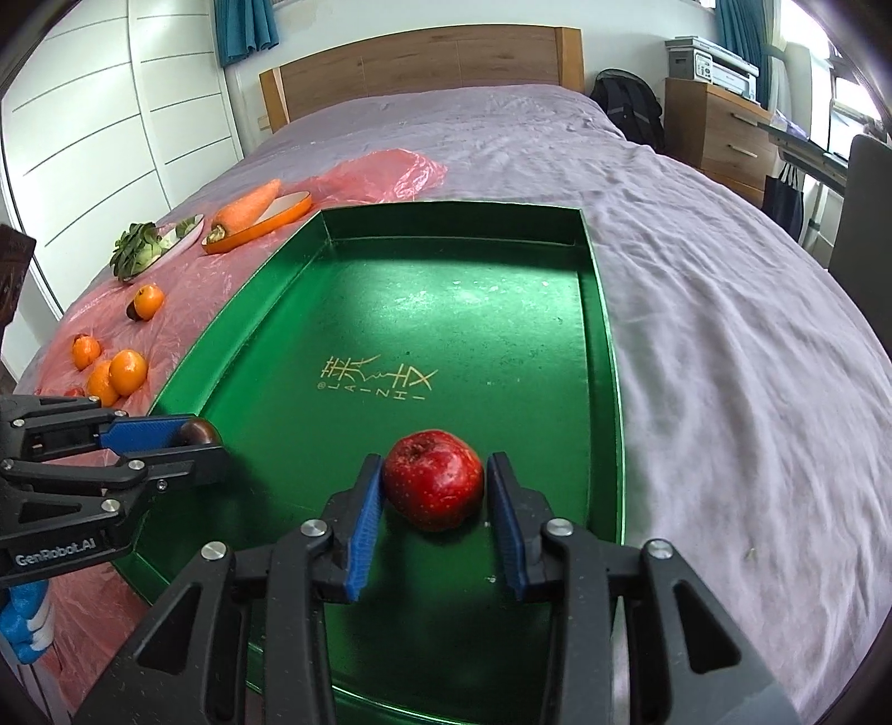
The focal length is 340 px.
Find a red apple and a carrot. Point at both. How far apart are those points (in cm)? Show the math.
Red apple: at (432, 474), depth ≈ 10.0 cm
Carrot: at (246, 209), depth ≈ 37.8 cm
Offset in the image plane ≈ 36.1 cm
Depth offset = 37.8 - 10.0 = 27.8 cm
Distance = √(offset in the image plane² + depth offset²) = √(36.1² + 27.8²) = 45.6 cm
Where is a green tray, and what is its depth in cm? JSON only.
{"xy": [391, 320], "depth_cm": 20.0}
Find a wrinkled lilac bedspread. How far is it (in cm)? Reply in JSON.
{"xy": [726, 371], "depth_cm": 13.5}
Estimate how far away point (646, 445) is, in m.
0.12
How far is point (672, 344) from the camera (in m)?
0.16
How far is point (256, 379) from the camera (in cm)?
17.9
